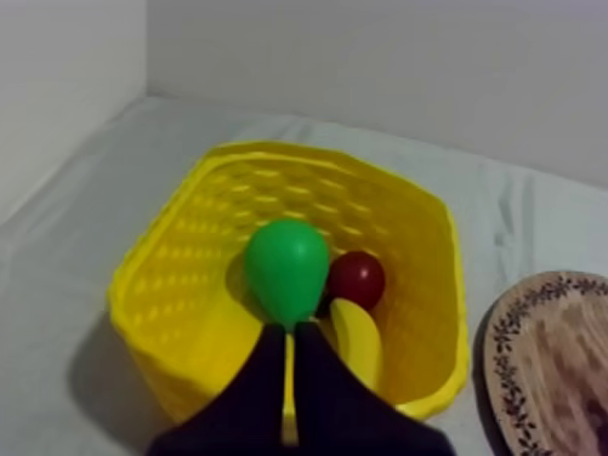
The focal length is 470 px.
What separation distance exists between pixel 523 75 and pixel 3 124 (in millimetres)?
681

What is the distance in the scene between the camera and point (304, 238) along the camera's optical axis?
0.350 m

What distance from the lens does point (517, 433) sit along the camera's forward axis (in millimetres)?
289

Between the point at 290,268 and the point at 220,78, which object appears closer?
the point at 290,268

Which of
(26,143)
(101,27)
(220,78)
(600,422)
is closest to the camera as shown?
(600,422)

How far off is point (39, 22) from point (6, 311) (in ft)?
1.042

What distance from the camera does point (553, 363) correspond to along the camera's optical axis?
35.1 cm

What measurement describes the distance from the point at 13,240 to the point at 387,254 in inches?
14.56

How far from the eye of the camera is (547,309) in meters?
0.404

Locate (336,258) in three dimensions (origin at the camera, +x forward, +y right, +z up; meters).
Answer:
(0.381, 0.027, -0.025)

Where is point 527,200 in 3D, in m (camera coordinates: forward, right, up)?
(0.586, 0.304, 0.037)

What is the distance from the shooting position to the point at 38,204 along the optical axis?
0.473 m

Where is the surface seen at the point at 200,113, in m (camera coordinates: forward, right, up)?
(0.700, -0.158, 0.178)

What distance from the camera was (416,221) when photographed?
0.346 m

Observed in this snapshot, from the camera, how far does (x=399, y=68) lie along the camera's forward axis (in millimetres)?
650

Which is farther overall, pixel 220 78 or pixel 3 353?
pixel 220 78

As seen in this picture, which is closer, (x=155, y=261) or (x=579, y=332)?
(x=155, y=261)

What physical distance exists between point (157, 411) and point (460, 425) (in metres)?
0.216

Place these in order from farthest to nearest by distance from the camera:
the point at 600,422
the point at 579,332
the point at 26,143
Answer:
the point at 26,143 → the point at 579,332 → the point at 600,422

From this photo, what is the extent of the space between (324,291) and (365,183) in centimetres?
9.2

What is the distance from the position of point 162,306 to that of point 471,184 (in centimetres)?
46.0

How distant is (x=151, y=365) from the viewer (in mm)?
202

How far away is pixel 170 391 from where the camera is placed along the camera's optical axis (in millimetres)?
209
